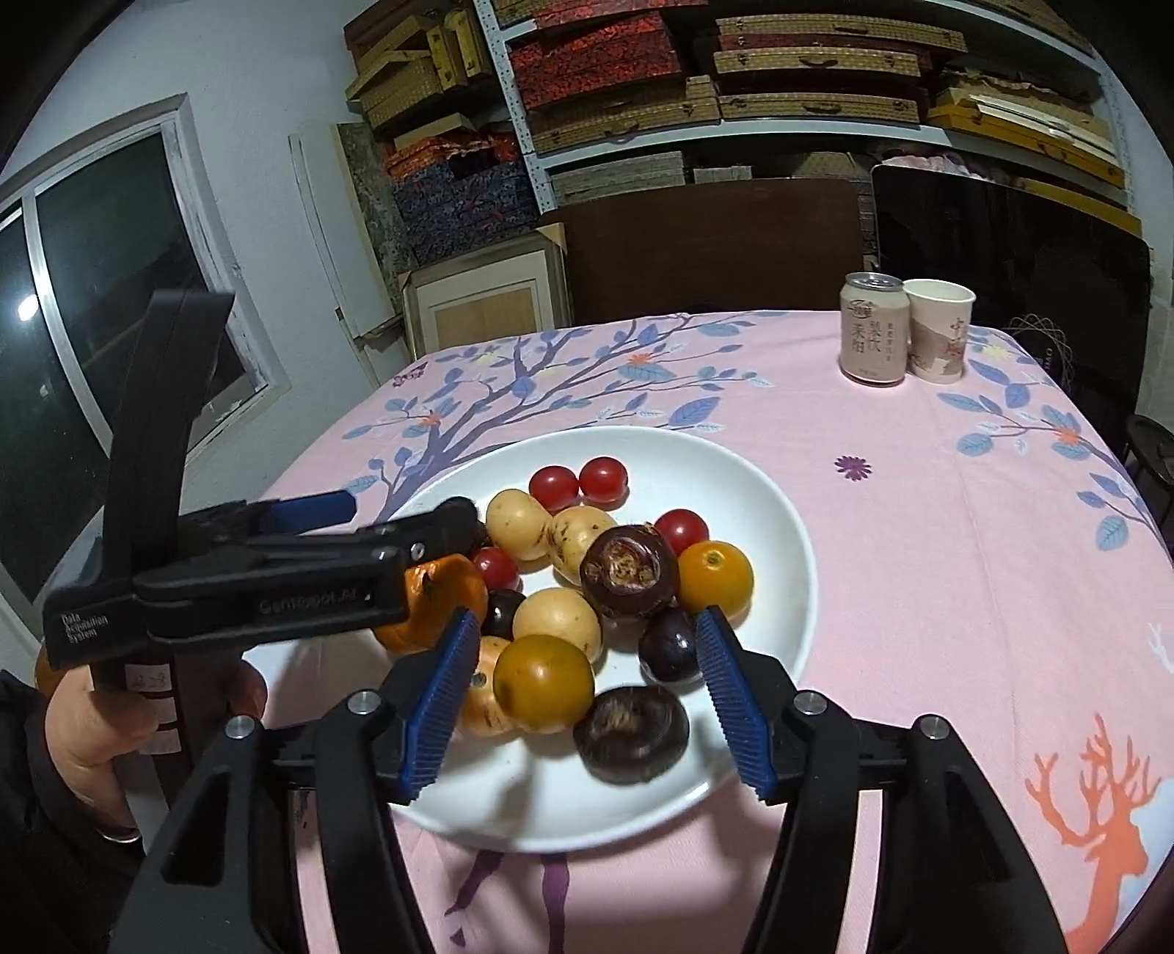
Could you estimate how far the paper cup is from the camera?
0.266 metres.

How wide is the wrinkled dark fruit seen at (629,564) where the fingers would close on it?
0.041 metres.

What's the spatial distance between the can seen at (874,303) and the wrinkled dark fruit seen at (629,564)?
0.304 metres.

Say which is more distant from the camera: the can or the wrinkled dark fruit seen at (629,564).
The can.

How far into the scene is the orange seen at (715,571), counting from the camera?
0.182 metres.

